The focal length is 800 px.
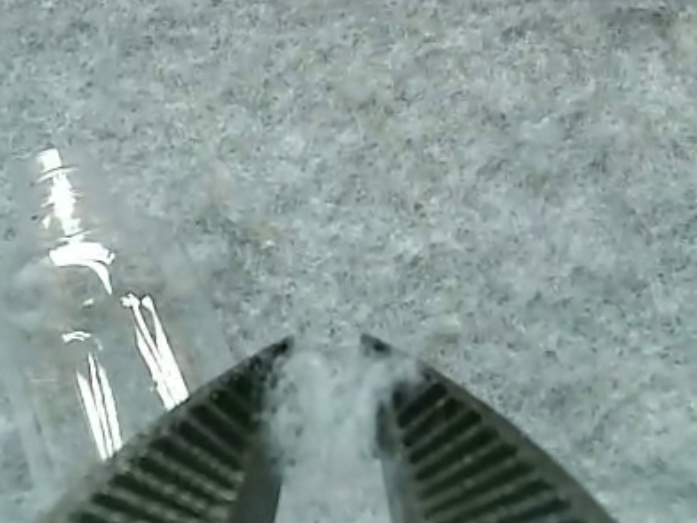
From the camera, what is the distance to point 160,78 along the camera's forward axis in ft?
0.662

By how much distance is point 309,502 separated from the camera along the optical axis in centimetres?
17.0

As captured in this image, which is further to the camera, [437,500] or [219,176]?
[219,176]

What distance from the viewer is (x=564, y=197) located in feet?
0.603

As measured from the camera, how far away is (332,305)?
18.2 centimetres

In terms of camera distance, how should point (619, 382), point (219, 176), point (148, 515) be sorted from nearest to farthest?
point (148, 515) → point (619, 382) → point (219, 176)

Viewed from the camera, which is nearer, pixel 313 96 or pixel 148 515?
pixel 148 515

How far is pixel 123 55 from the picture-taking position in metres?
0.205

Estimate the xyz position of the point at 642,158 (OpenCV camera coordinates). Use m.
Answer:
(0.068, -0.024, 0.185)

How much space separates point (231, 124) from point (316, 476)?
8.6 centimetres

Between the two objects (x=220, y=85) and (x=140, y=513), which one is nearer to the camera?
(x=140, y=513)

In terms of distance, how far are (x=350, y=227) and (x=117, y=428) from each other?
0.068 meters

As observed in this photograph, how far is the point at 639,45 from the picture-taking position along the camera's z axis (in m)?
0.192

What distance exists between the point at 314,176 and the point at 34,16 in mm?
89

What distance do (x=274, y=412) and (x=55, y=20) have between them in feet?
0.466

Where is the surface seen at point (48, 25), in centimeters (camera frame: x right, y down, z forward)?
(-7.9, -6.2, 20.9)

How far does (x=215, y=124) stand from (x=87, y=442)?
0.261ft

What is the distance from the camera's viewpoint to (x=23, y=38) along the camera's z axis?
20.9cm

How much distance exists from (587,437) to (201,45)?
0.432 feet

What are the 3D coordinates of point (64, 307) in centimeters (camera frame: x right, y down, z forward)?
(-6.6, 1.1, 18.7)

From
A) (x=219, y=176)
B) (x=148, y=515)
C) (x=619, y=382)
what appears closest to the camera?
(x=148, y=515)

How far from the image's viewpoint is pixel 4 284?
0.190m

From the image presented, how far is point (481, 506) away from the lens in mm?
94
